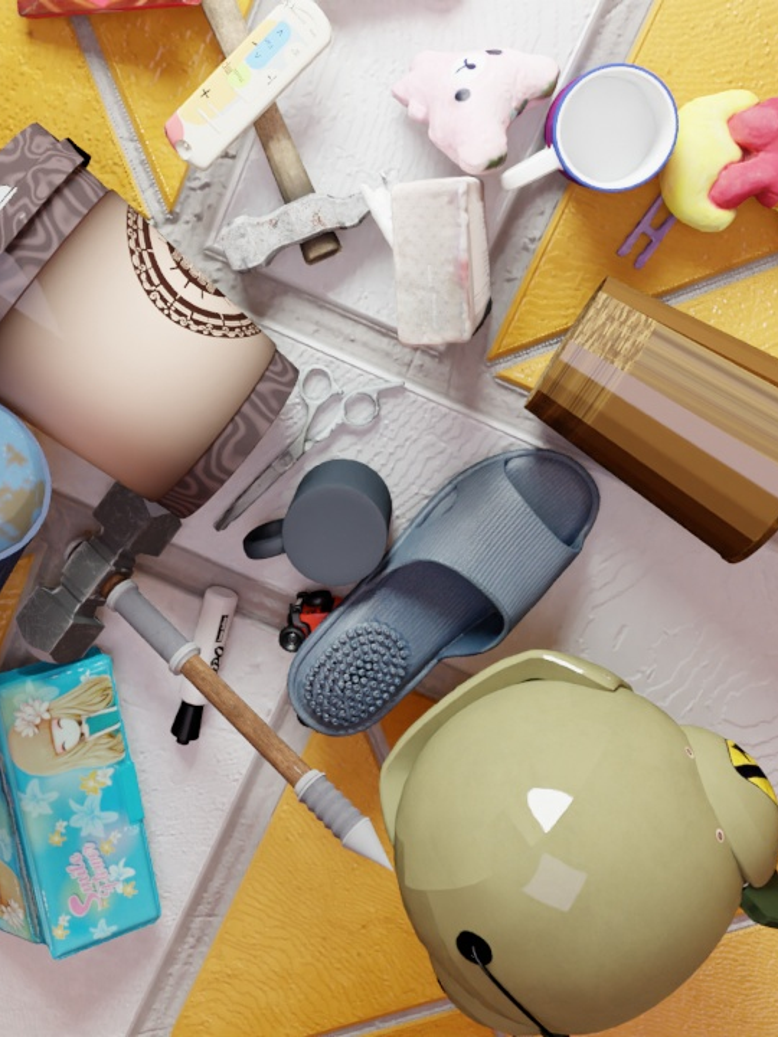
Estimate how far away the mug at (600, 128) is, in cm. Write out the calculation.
Edge pixels: (503, 173), (659, 173)
Physical size across the line of sight: about 9.8 cm
Size in pixels = 659 - 503 = 156 px
Focal length: about 1320 px
Depth = focal length * physical size / size in pixels = 1320 * 9.8 / 156 = 82.9 cm
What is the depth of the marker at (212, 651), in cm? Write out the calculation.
Edge pixels: (223, 587), (182, 745)
Physical size across the line of sight: about 12.2 cm
Size in pixels = sqrt((223 - 182)^2 + (745 - 587)^2) = 163 px
Depth = focal length * physical size / size in pixels = 1320 * 12.2 / 163 = 98.8 cm
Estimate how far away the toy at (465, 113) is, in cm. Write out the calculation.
Edge pixels: (392, 89), (555, 89)
Physical size across the line of sight: about 10.5 cm
Size in pixels = 555 - 392 = 163 px
Depth = focal length * physical size / size in pixels = 1320 * 10.5 / 163 = 85.0 cm
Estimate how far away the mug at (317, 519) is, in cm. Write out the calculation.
Edge pixels: (352, 459), (255, 559)
Physical size across the line of sight: about 9.7 cm
Size in pixels = sqrt((352 - 255)^2 + (559 - 459)^2) = 139 px
Depth = focal length * physical size / size in pixels = 1320 * 9.7 / 139 = 92.1 cm
